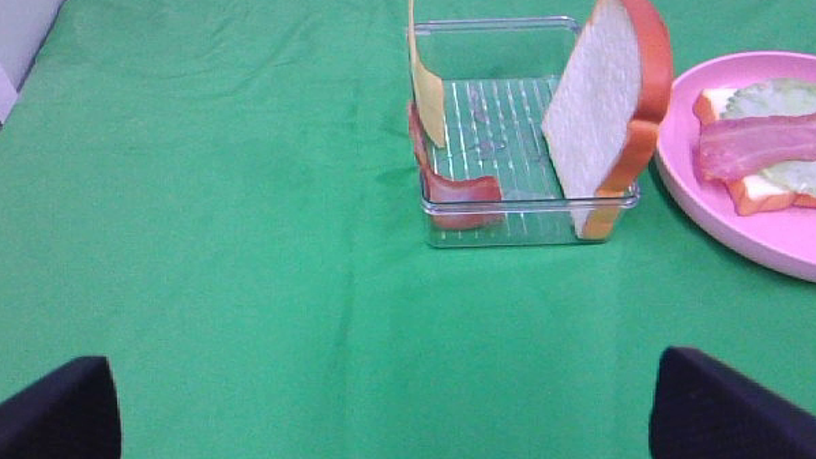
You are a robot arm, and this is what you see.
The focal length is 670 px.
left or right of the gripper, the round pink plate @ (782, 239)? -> Right
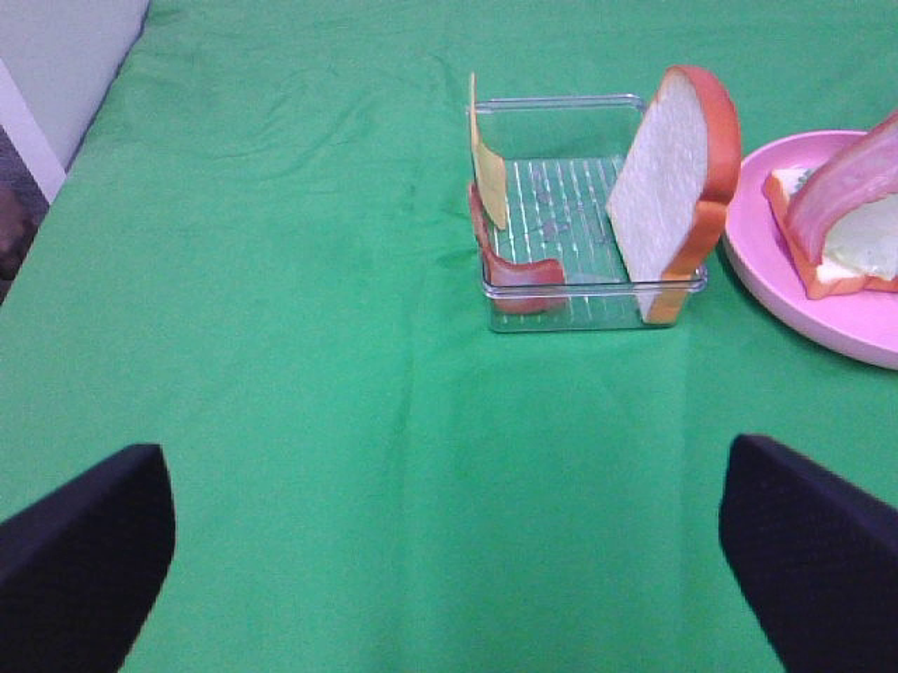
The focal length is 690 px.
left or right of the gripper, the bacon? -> Right
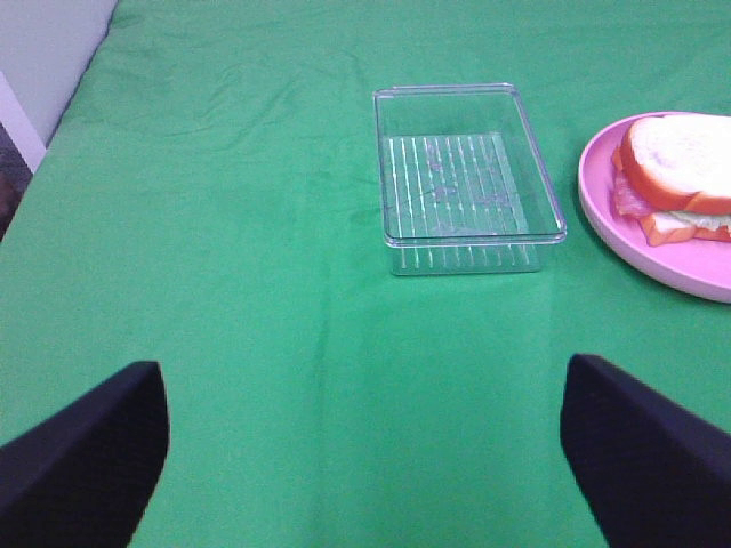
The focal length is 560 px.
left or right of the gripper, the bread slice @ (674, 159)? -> Right
